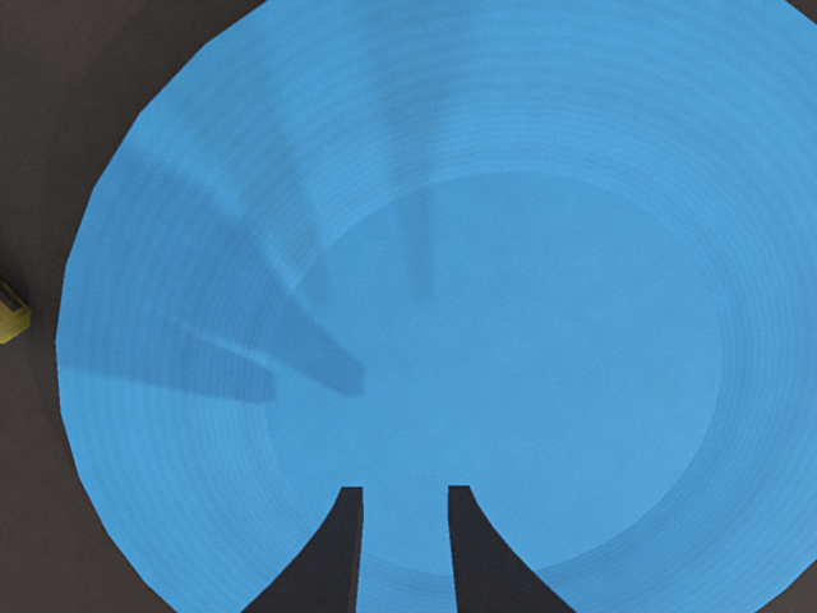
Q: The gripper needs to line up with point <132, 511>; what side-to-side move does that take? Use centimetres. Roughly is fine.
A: left 8
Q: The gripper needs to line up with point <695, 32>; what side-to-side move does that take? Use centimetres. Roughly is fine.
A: right 6
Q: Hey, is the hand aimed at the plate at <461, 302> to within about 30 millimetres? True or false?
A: False.
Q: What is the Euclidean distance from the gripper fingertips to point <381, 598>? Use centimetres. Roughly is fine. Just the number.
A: 7
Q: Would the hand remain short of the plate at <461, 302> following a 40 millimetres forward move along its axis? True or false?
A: False.
